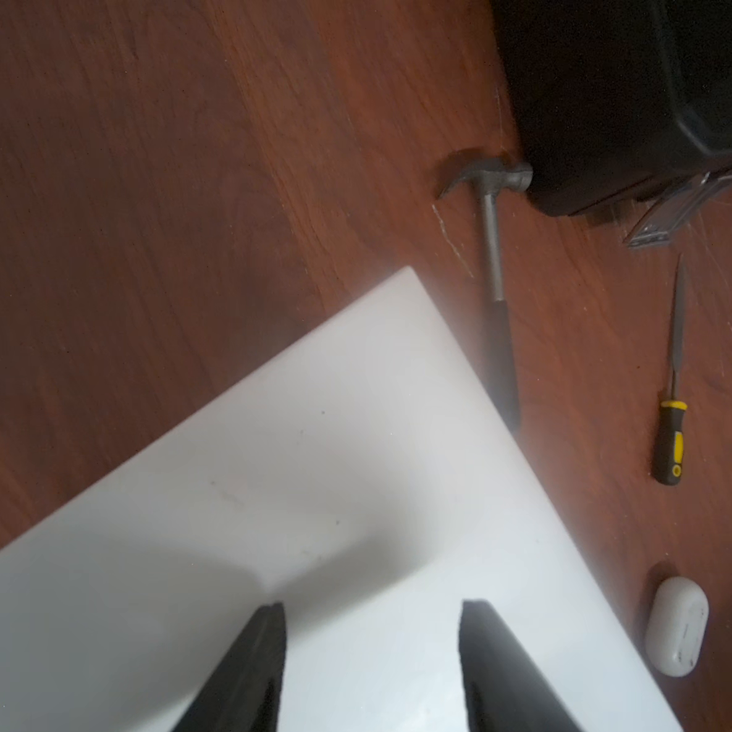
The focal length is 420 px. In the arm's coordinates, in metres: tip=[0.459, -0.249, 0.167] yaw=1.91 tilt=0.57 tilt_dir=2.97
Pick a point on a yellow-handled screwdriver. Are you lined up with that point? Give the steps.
Yellow-handled screwdriver: at (667, 449)
Where the gripper would land: (367, 591)
Gap right in the picture ≈ 0.279 m
Gap up in the picture ≈ 0.000 m
Picture right, in the arm's axes = (cos(yaw), sin(yaw)) = (cos(1.91), sin(1.91)) = (-0.333, 0.943)
Picture up, in the arm's axes = (-sin(yaw), cos(yaw)) = (-0.943, -0.333)
Move = gap right × picture right + gap up × picture up = 0.279 × (-0.333, 0.943) + 0.000 × (-0.943, -0.333) = (-0.093, 0.263) m
Target = tip + move = (0.459, -0.249) + (-0.093, 0.263) = (0.366, 0.014) m
Length of the move = √((-0.093)² + 0.263²) = 0.279 m
Lined up (within 0.02 m)? 0.279 ≥ 0.02, so no
